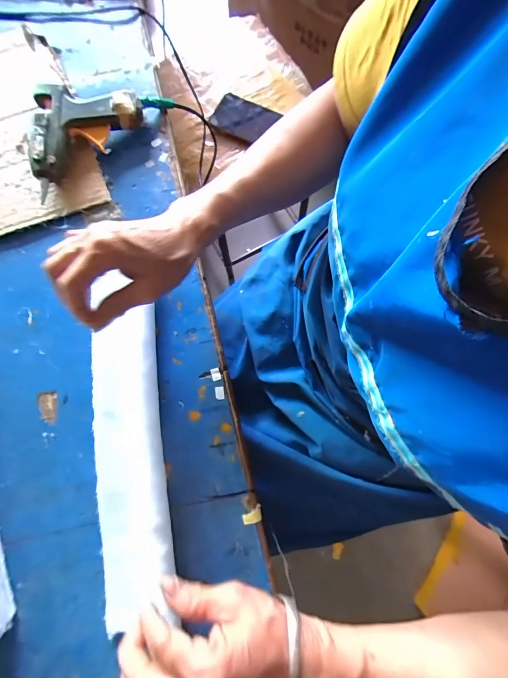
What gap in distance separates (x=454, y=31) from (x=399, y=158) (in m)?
0.056

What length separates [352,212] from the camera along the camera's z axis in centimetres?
22.8

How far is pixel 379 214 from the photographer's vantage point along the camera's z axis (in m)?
0.205

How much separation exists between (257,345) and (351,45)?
0.921 ft

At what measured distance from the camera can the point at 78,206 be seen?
1.183 ft

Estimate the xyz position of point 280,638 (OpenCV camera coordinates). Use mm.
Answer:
(17, 197, 216)

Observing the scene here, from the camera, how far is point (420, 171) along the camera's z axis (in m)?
0.180

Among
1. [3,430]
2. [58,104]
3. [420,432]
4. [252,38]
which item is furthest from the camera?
[252,38]

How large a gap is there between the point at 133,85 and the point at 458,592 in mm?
1147

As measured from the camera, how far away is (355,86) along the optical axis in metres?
0.259

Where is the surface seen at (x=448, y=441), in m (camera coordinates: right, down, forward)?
(0.111, 0.059, 0.188)

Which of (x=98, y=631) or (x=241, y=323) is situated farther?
(x=241, y=323)

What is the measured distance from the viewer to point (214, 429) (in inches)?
12.34

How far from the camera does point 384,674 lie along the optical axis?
0.218 metres

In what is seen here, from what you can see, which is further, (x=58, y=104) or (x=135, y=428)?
(x=58, y=104)

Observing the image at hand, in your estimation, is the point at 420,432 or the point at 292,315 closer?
the point at 420,432

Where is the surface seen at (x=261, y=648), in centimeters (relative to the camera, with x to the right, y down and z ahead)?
(0.5, 19.7, 20.9)

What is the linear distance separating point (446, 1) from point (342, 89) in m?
0.125

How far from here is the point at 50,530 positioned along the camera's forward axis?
0.977 ft

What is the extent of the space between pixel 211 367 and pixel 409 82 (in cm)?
25.7

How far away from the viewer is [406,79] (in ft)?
0.599

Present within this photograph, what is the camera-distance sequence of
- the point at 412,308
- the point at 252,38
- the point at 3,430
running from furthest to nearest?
the point at 252,38 → the point at 3,430 → the point at 412,308

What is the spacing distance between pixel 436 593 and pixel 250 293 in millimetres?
885
